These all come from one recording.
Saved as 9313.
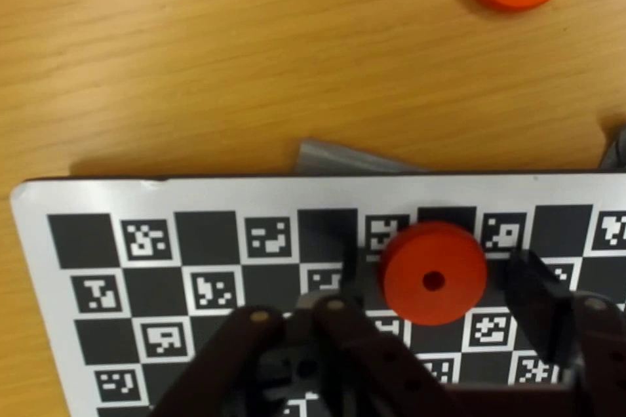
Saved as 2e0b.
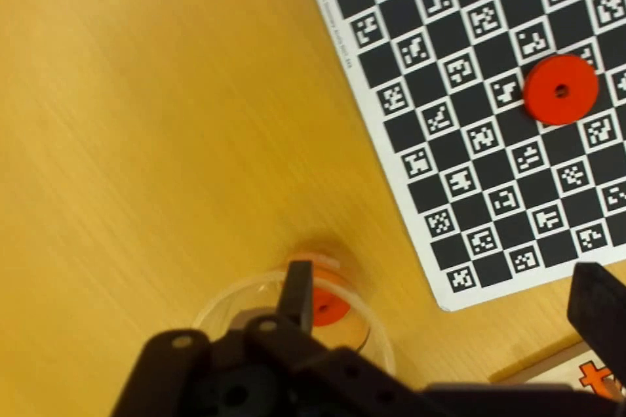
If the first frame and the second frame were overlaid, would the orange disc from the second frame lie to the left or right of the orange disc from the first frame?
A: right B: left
A

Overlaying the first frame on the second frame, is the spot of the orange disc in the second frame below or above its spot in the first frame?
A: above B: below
A

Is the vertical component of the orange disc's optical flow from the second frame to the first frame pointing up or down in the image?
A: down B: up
A

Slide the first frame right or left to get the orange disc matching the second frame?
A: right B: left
A

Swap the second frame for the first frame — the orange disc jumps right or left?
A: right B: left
B

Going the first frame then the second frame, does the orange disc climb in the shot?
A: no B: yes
B

